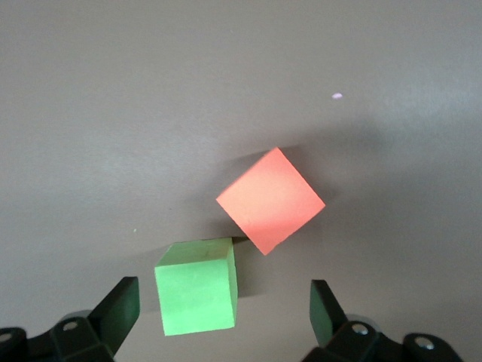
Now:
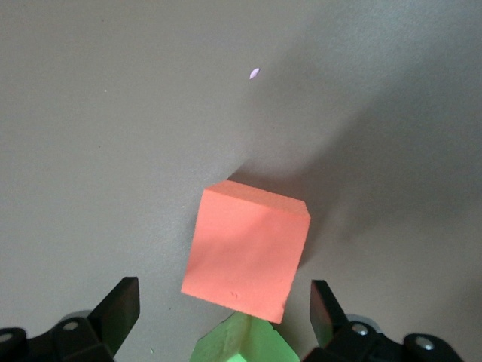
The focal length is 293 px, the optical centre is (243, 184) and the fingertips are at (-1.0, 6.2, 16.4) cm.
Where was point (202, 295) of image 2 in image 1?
[229, 210]
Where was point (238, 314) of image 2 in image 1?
[221, 240]
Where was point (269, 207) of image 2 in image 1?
[307, 185]
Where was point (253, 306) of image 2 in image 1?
[256, 235]
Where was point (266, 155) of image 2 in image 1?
[308, 152]
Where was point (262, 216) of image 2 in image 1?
[299, 187]
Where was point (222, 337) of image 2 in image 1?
[204, 247]
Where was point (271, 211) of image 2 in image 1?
[306, 188]
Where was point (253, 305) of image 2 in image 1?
[257, 234]
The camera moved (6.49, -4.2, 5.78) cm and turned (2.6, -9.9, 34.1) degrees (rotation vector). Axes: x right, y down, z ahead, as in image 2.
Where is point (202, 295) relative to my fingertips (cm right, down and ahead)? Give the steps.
In image 1: (229, 210)
Lens distortion: small
Without the rotation = (229, 210) rotated by (-2.6, 9.9, -34.1) degrees = (298, 212)
Parallax in x = 298 - 202 = 96 px
Pixels from centre = 298 - 243 = 55 px
Depth = (focal length * move right - pixels from centre * move ahead) / parallax = (293 * 6.49 - 55 * 5.78) / 96 = (1901.57 - 317.9) / 96 = 1583.67 / 96 = 16.5 cm
Right of the camera = (x - centre x) * depth / focal length = (202 - 243) * 16.5 / 293 = -2.3 cm
Down from the camera = (y - centre y) * depth / focal length = (295 - 184) * 16.5 / 293 = 6.3 cm
Offset = (right, down, depth) - fingertips = (-2.3, 6.3, 16.5) - (-1.0, 6.2, 16.4) = (-1.3, 0.1, 0.1) cm
Would closing now pinch that exact spot? yes
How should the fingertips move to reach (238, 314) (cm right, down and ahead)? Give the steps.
In image 1: (221, 240)
Lens distortion: small
Without the rotation = (221, 240) rotated by (-2.6, 9.9, -34.1) degrees = (309, 242)
Parallax in y = 242 - 314 = -72 px
Pixels from centre = 242 - 184 = 58 px
Depth = (focal length * move down - pixels from centre * move ahead) / parallax = (293 * (-4.2) - 58 * 5.78) / (-72) = (-1230.6 - 335.24) / (-72) = -1565.84 / (-72) = 21.7 cm
Right of the camera = (x - centre x) * depth / focal length = (238 - 243) * 21.7 / 293 = -0.4 cm
Down from the camera = (y - centre y) * depth / focal length = (314 - 184) * 21.7 / 293 = 9.6 cm
Offset = (right, down, depth) - fingertips = (-0.4, 9.6, 21.7) - (-1.0, 6.2, 16.4) = (0.6, 3.4, 5.3) cm
Would closing now pinch that exact spot? no
